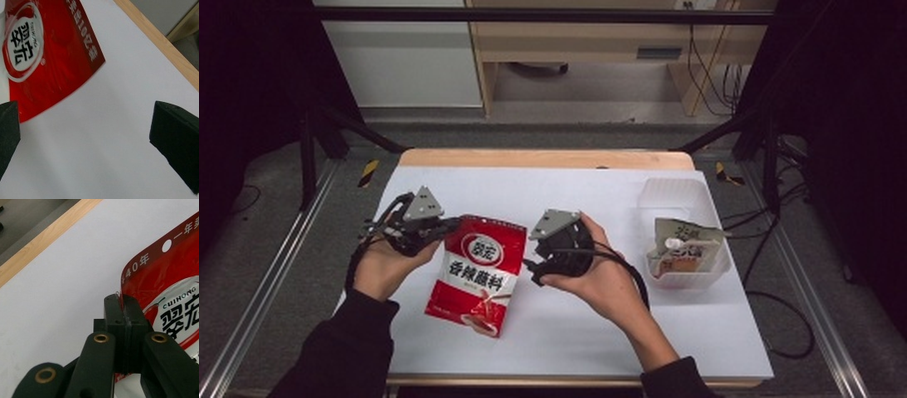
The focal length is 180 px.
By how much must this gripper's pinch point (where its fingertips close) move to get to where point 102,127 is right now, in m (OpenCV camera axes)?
(0.013, 0.033, 0.150)

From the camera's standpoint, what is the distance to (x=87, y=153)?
0.770 feet

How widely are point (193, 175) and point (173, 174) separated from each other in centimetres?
21.8

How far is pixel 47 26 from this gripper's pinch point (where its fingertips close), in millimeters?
77

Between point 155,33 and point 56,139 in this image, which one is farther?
point 155,33

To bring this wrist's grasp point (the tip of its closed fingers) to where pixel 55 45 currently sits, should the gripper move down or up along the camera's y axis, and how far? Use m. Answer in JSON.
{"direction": "up", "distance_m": 0.048}

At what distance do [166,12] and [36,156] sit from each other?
147.1 centimetres

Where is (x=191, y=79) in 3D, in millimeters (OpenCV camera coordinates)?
(198, -45, 434)

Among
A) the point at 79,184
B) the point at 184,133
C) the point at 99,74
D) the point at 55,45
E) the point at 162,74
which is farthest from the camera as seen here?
the point at 162,74

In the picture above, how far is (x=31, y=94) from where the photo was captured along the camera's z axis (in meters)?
0.143

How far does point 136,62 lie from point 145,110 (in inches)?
4.04

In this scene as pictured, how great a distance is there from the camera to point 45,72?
13.8 centimetres

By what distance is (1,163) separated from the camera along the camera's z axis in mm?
69

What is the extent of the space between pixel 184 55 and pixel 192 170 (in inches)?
66.90

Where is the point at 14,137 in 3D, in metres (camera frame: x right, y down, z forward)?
(-0.042, 0.019, 0.085)

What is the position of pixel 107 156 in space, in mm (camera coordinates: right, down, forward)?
(9, 76, 244)

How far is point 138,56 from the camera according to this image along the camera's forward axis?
37.2cm

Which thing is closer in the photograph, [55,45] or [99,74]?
[55,45]

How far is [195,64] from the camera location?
62.56 inches

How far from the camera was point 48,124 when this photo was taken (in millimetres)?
232

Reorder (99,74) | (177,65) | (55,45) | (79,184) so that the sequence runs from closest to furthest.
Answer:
(55,45)
(79,184)
(99,74)
(177,65)

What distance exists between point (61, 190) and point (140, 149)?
0.127 metres

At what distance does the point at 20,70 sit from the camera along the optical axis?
0.504ft

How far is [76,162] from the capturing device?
22.3cm

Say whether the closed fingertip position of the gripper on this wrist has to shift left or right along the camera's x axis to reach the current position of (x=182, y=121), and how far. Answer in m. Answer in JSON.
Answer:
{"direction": "right", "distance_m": 0.045}

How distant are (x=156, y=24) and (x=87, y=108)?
4.633 ft

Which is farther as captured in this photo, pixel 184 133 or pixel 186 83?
pixel 186 83
